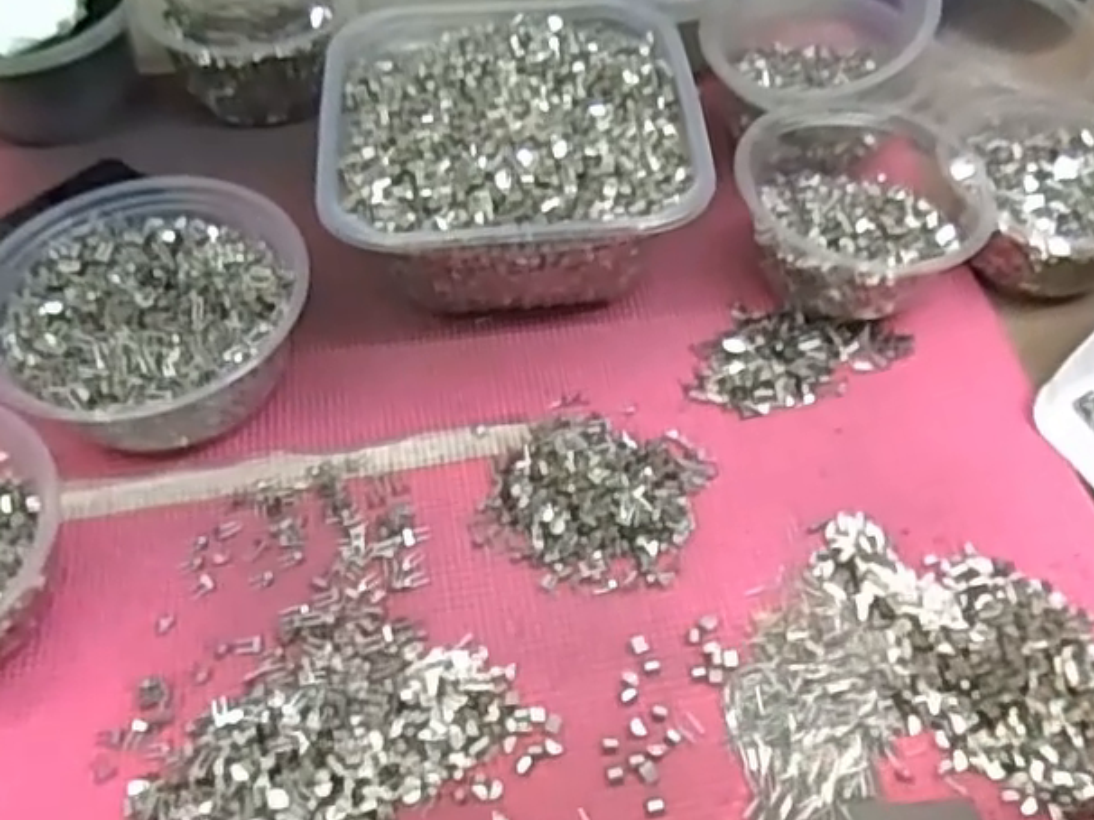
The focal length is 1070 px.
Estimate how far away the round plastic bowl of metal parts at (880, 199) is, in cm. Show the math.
Edges: (743, 201), (995, 203)
Real size ≈ 12.3 cm
Size in pixels = √((995 − 743)² + (203 − 201)²) = 252 px
Distance = focal length × real size ÷ size in pixels = 1070 × 12.3 ÷ 252 = 52.2 cm
